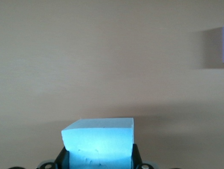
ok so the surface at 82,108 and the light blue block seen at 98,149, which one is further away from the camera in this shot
surface at 82,108
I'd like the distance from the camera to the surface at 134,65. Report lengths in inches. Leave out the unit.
10.8
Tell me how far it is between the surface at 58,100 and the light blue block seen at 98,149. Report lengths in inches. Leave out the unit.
6.6
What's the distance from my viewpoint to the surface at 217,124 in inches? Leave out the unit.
10.6
